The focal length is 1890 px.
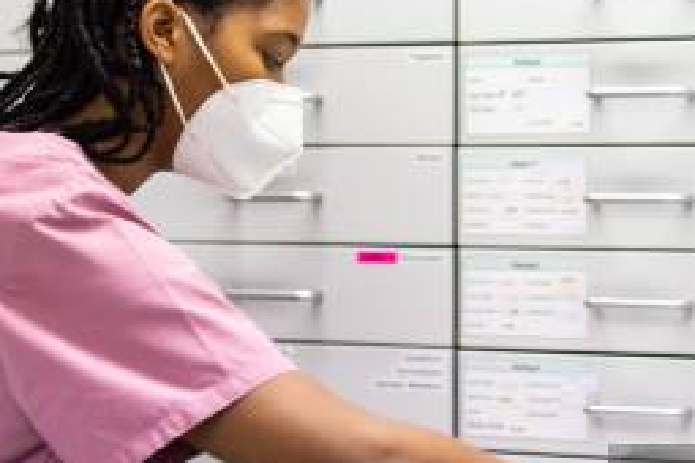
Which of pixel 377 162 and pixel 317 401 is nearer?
pixel 317 401

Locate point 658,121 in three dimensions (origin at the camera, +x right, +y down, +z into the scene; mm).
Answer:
(432, -154, 2616)

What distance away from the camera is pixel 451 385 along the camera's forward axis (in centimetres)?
276

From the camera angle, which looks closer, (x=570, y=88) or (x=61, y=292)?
(x=61, y=292)

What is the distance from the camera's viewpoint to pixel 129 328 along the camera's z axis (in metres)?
1.54

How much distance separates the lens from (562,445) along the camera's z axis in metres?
2.68

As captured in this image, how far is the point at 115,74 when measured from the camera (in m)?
1.79

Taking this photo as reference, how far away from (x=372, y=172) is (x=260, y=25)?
1.00 metres

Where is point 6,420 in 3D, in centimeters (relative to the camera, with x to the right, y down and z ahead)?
(-28, 16, 159)

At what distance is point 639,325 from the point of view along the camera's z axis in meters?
2.63

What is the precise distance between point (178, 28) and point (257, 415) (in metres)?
0.44

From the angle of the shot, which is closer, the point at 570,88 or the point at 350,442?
the point at 350,442

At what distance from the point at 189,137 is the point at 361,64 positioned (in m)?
0.95

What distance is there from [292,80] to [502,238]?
406mm

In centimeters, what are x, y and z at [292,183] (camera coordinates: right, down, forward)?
(-8, -7, 285)

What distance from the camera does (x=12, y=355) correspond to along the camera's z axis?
1549 mm

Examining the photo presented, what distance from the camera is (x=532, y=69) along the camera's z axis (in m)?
2.69

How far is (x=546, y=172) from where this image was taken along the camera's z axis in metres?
2.69

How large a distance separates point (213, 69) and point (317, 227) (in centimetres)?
106

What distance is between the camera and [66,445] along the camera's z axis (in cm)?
154

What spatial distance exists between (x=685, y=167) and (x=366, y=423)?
1.23 meters
